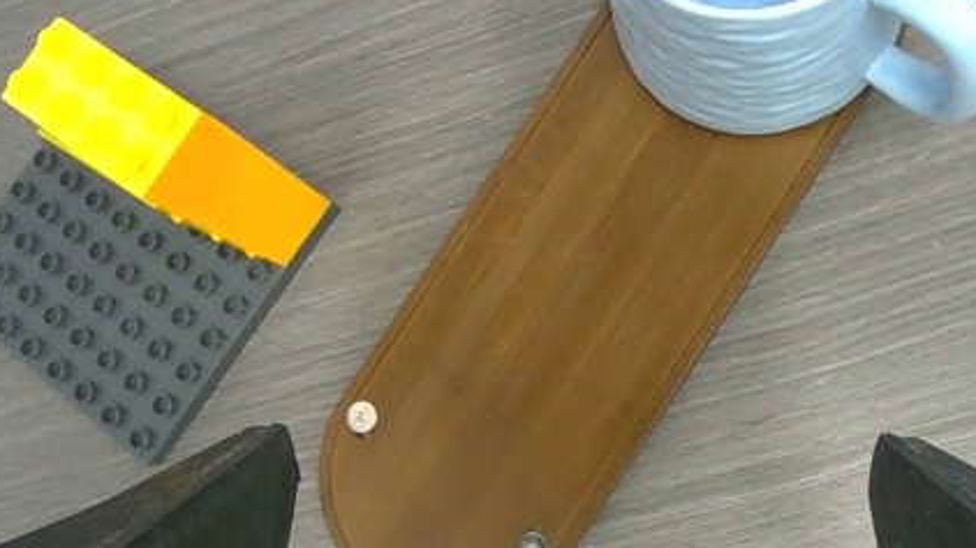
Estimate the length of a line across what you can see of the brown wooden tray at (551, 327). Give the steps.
True span: about 9.9 cm
Edges: (450, 238), (678, 384)
Span in pixels = sqrt((678 - 450)^2 + (384 - 238)^2) = 271 px
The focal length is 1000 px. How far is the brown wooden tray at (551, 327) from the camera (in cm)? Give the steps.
Depth = focal length * true span / span in pixels = 1000 * 9.9 / 271 = 36.5 cm
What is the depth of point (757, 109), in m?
0.326
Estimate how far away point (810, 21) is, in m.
0.276
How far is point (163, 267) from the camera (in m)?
0.403
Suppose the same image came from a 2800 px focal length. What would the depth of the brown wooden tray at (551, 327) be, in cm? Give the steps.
Depth = focal length * true span / span in pixels = 2800 * 9.9 / 271 = 102.3 cm
